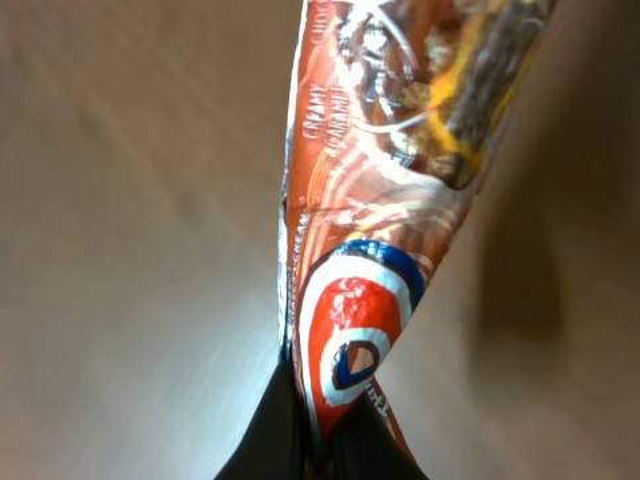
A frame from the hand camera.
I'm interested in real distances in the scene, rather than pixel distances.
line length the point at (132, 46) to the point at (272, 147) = 11 centimetres
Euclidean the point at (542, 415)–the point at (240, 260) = 14 centimetres
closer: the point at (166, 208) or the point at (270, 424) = The point at (270, 424)
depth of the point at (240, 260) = 20 centimetres
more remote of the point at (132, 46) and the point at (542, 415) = The point at (132, 46)
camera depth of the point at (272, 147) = 20 centimetres
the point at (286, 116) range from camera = 20 centimetres
